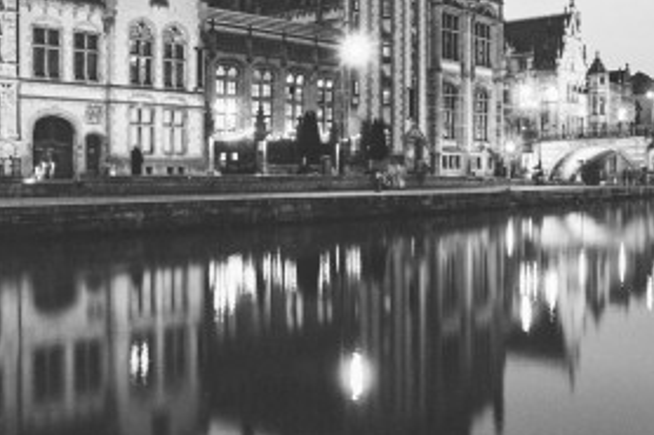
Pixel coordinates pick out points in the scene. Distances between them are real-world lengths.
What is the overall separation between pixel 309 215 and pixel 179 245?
1016 centimetres

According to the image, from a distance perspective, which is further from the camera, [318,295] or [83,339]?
[318,295]

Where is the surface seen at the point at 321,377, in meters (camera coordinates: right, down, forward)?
(-0.06, 2.00, 11.20)

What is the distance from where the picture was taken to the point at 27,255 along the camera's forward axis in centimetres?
2382

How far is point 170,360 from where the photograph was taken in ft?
39.4

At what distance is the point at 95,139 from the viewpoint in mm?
44434

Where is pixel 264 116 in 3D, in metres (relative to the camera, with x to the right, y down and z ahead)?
(-3.51, -5.81, 50.28)

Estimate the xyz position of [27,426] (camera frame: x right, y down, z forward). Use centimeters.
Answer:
(-294, 205, 895)

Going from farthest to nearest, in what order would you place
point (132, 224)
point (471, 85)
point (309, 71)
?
point (471, 85), point (309, 71), point (132, 224)

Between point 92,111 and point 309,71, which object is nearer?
point 92,111

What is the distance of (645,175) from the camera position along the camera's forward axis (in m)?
77.1

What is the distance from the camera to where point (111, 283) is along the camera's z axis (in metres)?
19.1

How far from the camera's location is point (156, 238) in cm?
2964

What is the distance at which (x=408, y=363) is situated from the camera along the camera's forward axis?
12086 mm

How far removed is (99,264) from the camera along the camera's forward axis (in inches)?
880

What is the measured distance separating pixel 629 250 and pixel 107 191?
1957 cm

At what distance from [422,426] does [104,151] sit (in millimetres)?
37995

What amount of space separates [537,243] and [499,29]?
43.9 meters

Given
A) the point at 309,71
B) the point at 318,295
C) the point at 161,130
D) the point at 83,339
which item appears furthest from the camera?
the point at 309,71

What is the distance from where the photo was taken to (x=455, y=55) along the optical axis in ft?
217

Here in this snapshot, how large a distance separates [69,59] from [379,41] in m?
23.7

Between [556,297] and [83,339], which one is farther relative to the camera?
[556,297]

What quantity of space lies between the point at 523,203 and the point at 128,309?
38.9 metres
